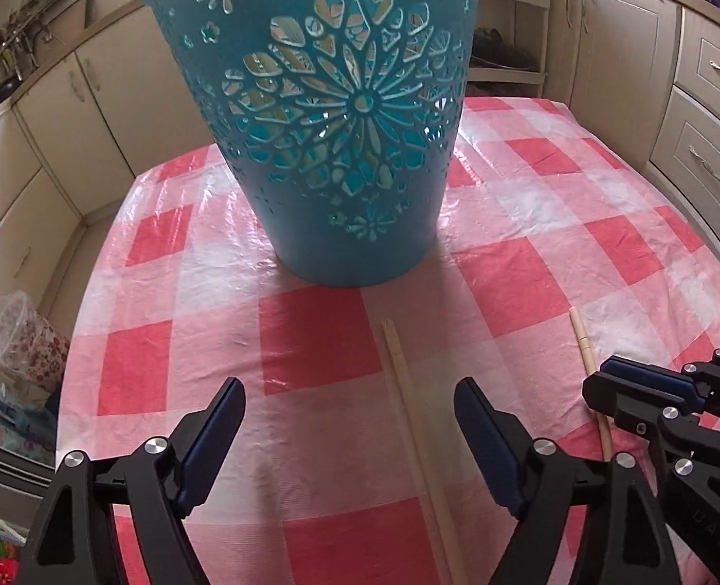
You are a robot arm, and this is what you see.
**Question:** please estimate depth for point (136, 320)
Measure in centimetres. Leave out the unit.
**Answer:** 16.2

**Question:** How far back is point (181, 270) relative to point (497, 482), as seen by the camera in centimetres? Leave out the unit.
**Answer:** 11.2

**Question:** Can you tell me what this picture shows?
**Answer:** A robot gripper is held over a kitchen table with a covering, where a blue container stands near two thin wooden sticks.

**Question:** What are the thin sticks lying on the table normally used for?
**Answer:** Picking up food

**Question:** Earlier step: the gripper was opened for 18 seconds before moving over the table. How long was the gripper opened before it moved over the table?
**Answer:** 18 seconds

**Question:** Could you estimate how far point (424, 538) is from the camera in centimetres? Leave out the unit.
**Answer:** 9.2

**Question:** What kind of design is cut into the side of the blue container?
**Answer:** It has a cut-out flower design with many petals.

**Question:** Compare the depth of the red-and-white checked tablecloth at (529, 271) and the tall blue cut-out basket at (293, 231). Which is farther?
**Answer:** red-and-white checked tablecloth

